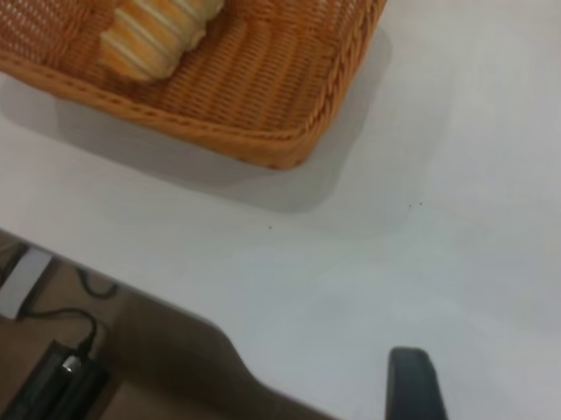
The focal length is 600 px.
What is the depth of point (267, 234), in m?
0.45
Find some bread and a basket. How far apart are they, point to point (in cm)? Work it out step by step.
Bread: pixel (146, 39), depth: about 45.5 cm
Basket: pixel (256, 96), depth: about 48.2 cm
Difference in the image plane: about 8.8 cm
Depth difference = 48.2 - 45.5 = 2.7 cm
Distance = sqrt(difference in the image plane^2 + depth difference^2) = sqrt(8.8^2 + 2.7^2) = 9.2 cm
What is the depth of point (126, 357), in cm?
124.4
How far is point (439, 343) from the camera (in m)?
0.42
